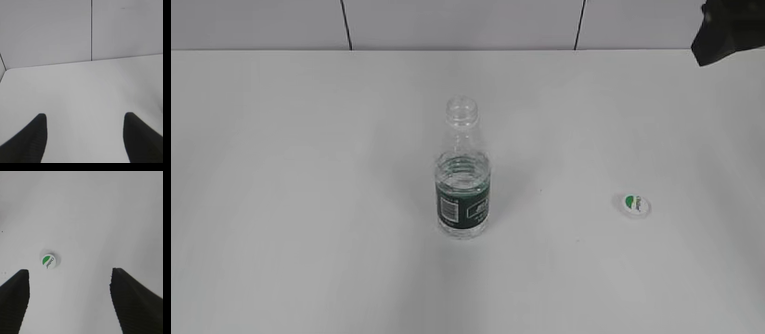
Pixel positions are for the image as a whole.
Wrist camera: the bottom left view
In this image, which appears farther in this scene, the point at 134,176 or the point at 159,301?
the point at 134,176

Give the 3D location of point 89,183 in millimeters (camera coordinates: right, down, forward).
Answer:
(17, -147, 352)

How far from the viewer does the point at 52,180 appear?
341 mm

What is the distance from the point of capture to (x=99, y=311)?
1.154 ft

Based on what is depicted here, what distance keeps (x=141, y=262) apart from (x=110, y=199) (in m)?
0.151

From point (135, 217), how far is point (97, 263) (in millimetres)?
129

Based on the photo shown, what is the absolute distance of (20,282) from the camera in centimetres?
9.9

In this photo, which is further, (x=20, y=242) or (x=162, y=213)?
(x=162, y=213)

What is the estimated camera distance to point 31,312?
0.332 m

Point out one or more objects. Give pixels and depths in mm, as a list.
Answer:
- cap [49,261]: 327 mm

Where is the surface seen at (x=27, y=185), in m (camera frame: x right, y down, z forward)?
(-0.111, -0.137, 0.333)

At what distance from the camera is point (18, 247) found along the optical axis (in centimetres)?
32.9

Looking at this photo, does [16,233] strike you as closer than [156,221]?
Yes

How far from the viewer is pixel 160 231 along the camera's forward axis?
1.229ft

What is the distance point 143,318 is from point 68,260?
0.895 feet

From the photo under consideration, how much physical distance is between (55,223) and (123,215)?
14.8 cm

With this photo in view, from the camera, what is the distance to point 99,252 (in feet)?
1.161

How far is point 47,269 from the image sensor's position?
0.327m
